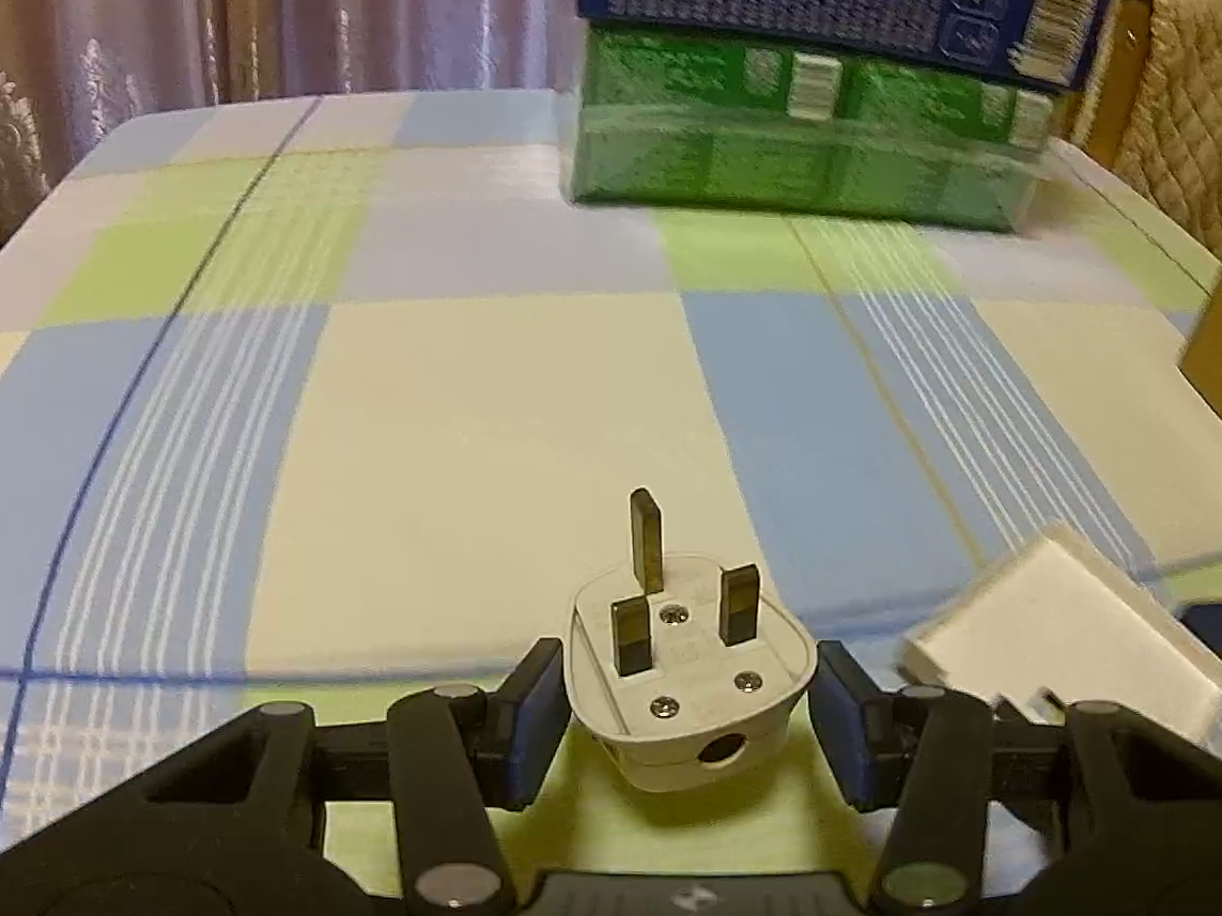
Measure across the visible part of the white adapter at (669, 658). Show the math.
Real span ≈ 4.8 cm
Edges: (576, 593), (783, 737)
Apparent span = √((783 - 576)² + (737 - 593)²) = 252 px
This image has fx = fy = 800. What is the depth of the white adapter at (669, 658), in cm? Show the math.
Distance = focal length × real span / apparent span = 800 × 4.8 / 252 = 15.2 cm
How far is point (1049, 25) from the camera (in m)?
0.345
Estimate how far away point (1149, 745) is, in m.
0.081
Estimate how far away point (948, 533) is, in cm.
25.2
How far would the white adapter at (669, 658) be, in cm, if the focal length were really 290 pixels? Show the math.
Distance = focal length × real span / apparent span = 290 × 4.8 / 252 = 5.5 cm
